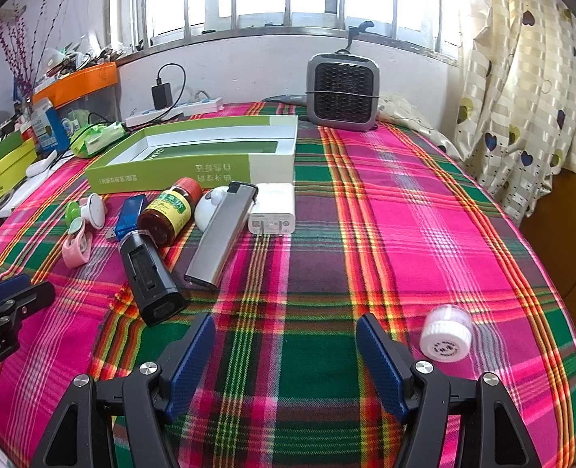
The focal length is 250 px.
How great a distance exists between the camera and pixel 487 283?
5.48 inches

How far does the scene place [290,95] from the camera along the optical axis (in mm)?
549

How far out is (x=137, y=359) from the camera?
0.100 metres

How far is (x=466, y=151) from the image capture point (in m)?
0.456

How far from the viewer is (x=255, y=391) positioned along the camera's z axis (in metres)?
0.094

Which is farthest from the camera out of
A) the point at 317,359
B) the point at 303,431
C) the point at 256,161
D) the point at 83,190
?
the point at 83,190

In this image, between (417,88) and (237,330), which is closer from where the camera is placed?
(237,330)

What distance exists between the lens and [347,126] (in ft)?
1.246

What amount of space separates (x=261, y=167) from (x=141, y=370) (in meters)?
0.180

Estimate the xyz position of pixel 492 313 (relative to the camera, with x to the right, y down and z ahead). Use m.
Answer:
(0.137, 0.049, 0.119)

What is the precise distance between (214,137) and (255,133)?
0.060 meters

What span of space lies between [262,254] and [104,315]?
0.112m

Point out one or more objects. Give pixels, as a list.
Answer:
- barred window (285, 5)

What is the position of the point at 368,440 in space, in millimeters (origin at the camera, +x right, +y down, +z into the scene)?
(35, 85, 74)

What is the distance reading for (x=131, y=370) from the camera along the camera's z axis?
0.311ft

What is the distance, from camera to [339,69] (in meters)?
0.323

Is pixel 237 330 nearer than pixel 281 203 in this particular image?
Yes
